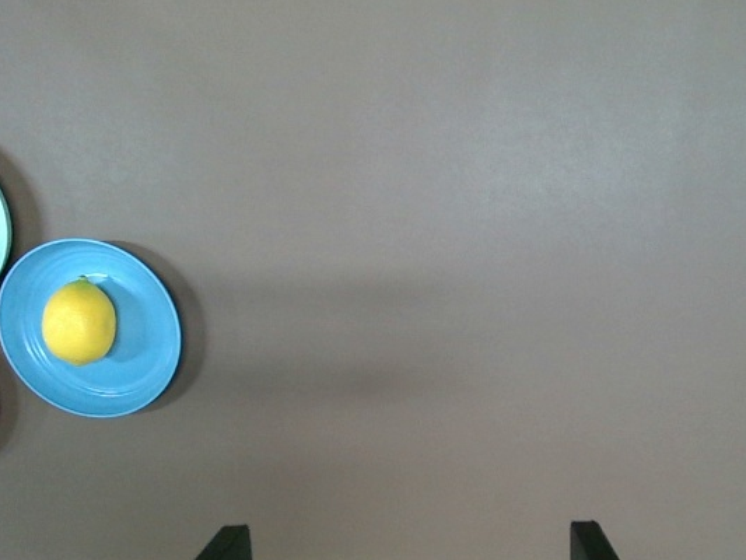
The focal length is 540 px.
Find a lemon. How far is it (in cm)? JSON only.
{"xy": [79, 312], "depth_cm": 54.1}
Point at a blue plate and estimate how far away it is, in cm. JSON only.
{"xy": [116, 385], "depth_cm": 60.9}
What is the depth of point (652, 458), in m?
0.632
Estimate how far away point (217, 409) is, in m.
0.627
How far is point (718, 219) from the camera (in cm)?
57.2
